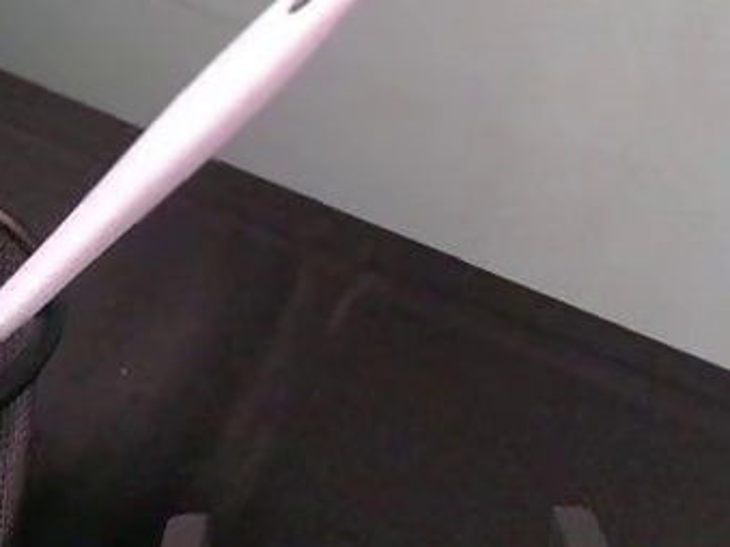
How far away does the surface at <649, 225> sit from the point where this was shot, in mm?
719
Could you check if the spoon located at <132, 181> is closer to the camera than 300mm? (Y/N)
Y
So how far is the surface at <197, 117> from the surface at <61, 438>, in mm?
171
